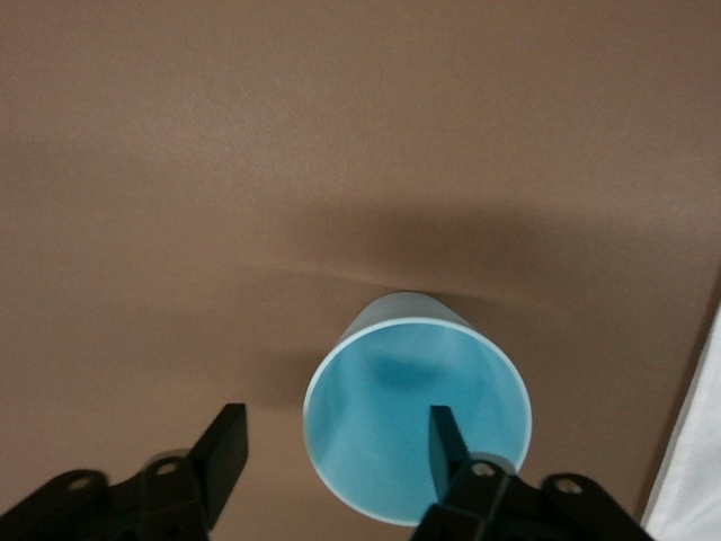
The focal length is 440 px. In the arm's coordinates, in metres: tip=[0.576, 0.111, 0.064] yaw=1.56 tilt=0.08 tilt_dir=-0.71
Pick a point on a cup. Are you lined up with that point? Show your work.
Cup: at (390, 435)
Spot straight below the gripper: (336, 440)
Gap right in the picture ≈ 0.020 m
Gap up in the picture ≈ -0.015 m
Picture right, in the arm's axes = (cos(yaw), sin(yaw)) = (cos(1.56), sin(1.56)) = (0.011, 1.000)
Picture up, in the arm's axes = (-sin(yaw), cos(yaw)) = (-1.000, 0.011)
Move = gap right * picture right + gap up * picture up = 0.020 * (0.011, 1.000) + (-0.015) * (-1.000, 0.011) = (0.015, 0.020) m
Target = tip + move = (0.576, 0.111) + (0.015, 0.020) = (0.591, 0.131) m
Distance to move = sqrt(0.015^2 + 0.020^2) = 0.025 m
Lined up (within 0.02 m)? 0.025 >= 0.02, so no
